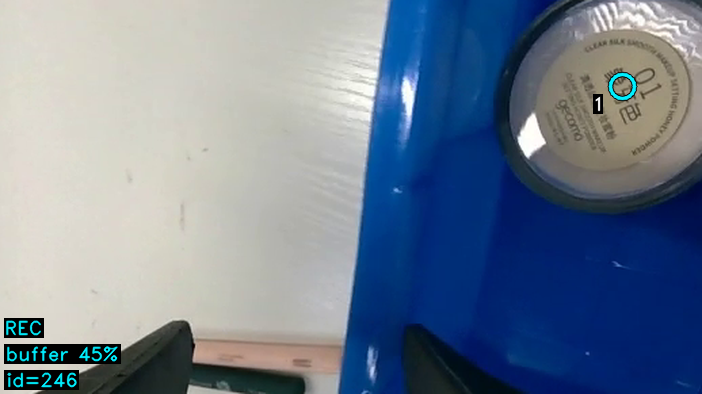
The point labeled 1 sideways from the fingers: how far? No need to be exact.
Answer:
87mm right
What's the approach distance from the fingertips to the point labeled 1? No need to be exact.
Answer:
46mm
